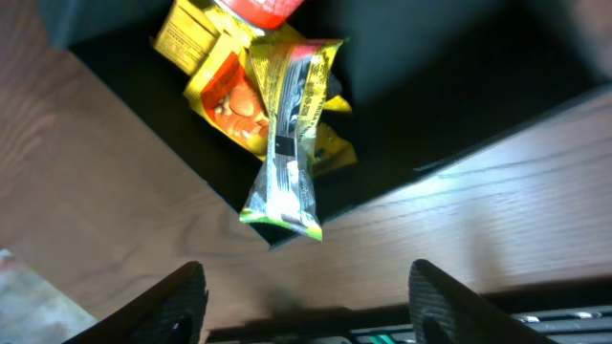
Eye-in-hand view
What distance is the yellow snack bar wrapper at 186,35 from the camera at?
approx. 20.3 cm
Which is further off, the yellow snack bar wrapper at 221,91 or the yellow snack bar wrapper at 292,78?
the yellow snack bar wrapper at 221,91
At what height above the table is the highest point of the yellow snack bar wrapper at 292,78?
approx. 9.0 cm
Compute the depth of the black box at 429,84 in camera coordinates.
approx. 19.9 cm
